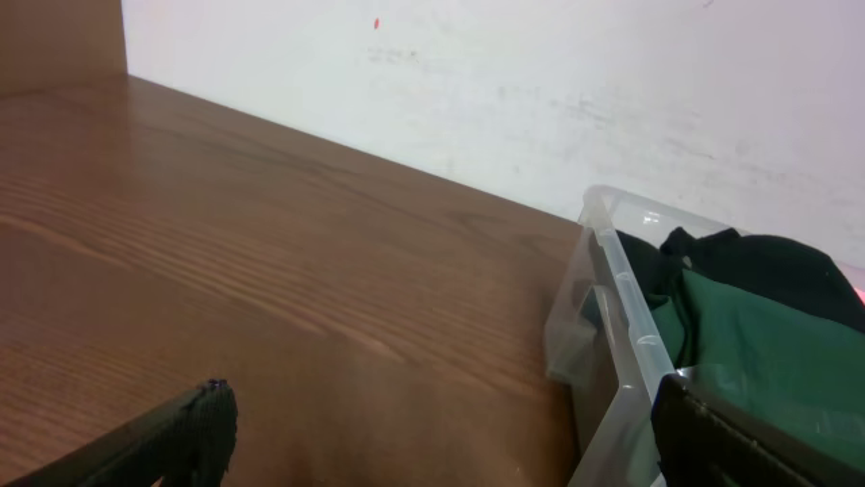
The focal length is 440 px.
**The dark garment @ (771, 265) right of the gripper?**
Yep

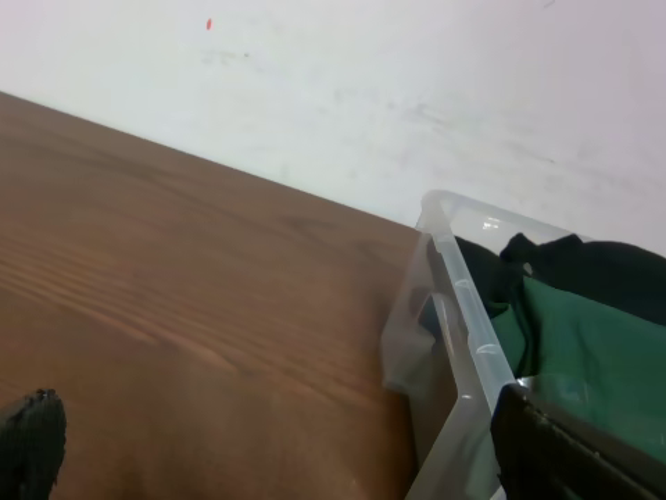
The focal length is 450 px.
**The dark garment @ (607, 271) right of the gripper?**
Yep

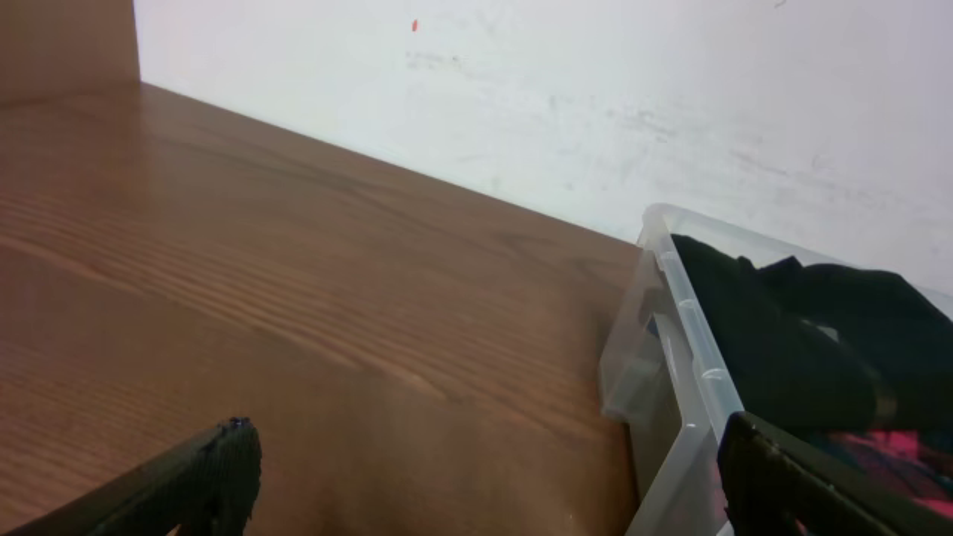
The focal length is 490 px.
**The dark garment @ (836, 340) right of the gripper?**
Yep

